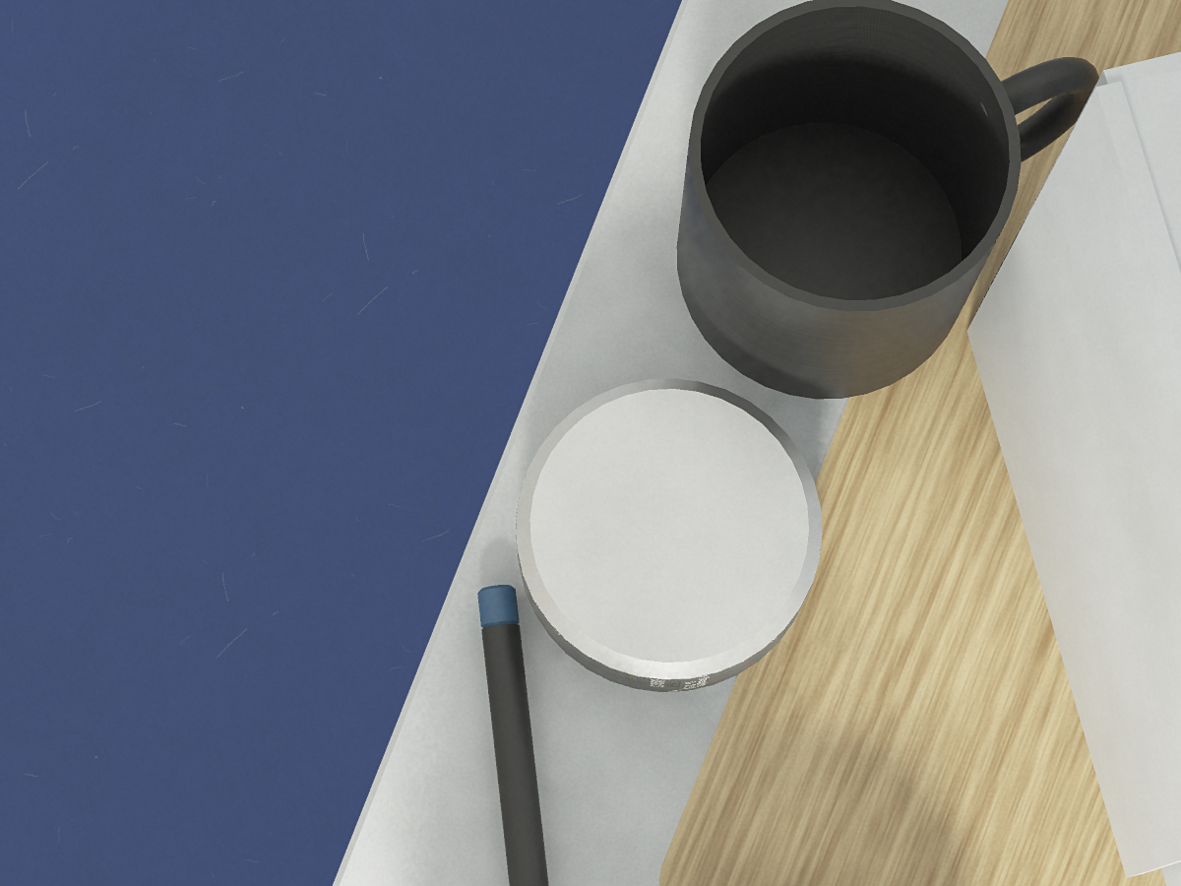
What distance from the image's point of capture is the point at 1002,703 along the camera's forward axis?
764mm

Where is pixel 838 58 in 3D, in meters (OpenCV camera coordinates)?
(0.069, -0.107, 0.747)

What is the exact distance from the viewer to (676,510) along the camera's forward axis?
0.74 metres

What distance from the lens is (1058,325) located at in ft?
2.22

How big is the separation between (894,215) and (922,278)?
0.069 feet

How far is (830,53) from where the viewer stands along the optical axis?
0.74 meters

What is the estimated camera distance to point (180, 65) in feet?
5.86

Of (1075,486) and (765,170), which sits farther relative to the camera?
(765,170)

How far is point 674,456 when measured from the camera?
744mm

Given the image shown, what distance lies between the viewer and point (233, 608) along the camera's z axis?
1705mm

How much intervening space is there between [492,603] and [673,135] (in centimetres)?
15.3

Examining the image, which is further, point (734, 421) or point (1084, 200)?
point (734, 421)

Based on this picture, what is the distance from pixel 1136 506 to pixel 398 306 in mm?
1141

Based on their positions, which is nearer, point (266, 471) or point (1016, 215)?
point (1016, 215)

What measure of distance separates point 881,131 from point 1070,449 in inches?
5.58

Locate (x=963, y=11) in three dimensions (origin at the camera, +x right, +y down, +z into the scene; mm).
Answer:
(113, -131, 811)

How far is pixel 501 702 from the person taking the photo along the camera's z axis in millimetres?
754
